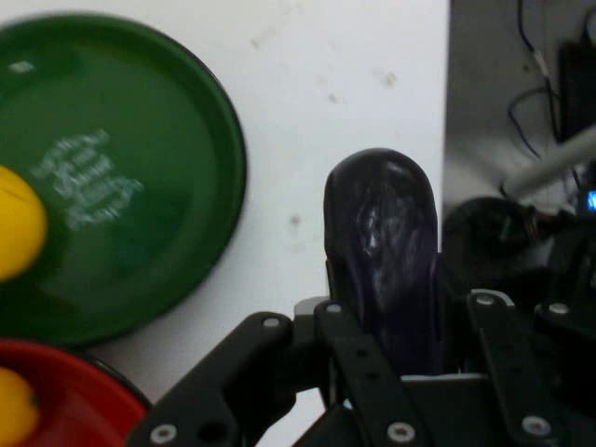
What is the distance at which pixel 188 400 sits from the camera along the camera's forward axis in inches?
4.54

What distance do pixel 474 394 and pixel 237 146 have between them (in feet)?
0.95

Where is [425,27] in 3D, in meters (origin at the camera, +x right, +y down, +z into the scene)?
(0.100, -0.154, 0.447)

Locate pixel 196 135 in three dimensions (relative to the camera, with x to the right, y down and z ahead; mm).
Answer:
(-71, -61, 396)

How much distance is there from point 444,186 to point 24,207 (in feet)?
2.59

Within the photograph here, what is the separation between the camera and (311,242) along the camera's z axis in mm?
401

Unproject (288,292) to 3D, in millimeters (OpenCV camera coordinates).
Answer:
(-7, 49, 391)

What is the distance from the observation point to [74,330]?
35.2cm

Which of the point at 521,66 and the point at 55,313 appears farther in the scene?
the point at 521,66

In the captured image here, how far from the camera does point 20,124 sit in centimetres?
38.5

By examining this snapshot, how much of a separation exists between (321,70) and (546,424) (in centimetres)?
36.5

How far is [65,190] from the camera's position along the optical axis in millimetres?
382

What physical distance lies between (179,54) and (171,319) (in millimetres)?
179

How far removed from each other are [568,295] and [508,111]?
1.559 feet

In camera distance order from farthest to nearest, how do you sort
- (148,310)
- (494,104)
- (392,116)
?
(494,104), (392,116), (148,310)

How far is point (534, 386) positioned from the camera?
10.8cm

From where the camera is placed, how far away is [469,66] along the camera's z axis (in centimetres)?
106.1

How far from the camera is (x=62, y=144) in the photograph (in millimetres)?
387

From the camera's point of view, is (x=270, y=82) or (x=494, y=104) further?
(x=494, y=104)

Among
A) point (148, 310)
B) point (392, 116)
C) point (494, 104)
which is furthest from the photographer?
point (494, 104)

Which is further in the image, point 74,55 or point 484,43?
point 484,43

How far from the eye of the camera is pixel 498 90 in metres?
1.06

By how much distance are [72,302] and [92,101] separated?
0.457 ft
